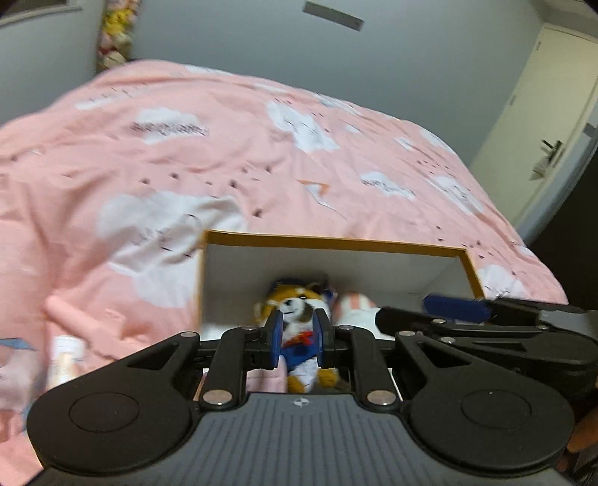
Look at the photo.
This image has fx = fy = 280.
Find the distance between pixel x=168, y=151 and the camera.
45.6 centimetres
Find the distance between pixel x=474, y=319 and the camera.
17.6 centimetres
Find the distance between pixel x=508, y=166 and the camera.
170.5 centimetres
